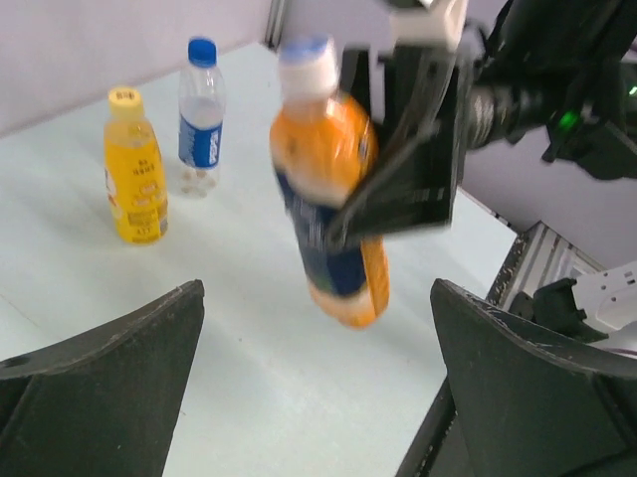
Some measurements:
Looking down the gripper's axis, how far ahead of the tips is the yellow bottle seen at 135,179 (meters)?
0.241 m
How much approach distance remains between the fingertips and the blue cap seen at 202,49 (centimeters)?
34.8 cm
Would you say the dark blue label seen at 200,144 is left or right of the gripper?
left
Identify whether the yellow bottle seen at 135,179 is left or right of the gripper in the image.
left
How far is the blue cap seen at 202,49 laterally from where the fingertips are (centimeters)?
left 12.7 cm
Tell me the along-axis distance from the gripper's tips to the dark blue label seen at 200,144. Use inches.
13.3 in
